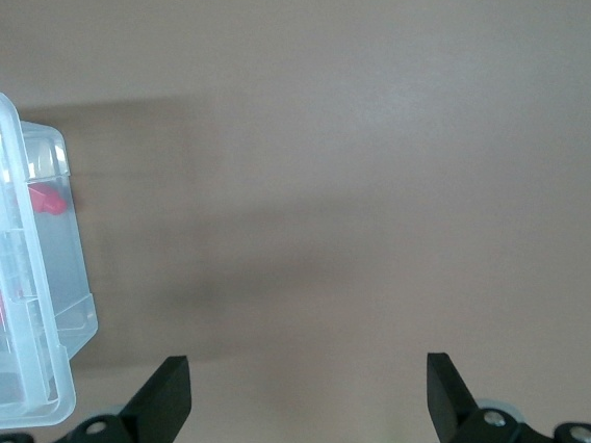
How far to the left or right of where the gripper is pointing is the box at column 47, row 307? Just about 319 mm left.
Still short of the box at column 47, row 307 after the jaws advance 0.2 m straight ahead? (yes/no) yes
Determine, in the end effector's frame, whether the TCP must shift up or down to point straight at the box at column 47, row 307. The gripper should go down.
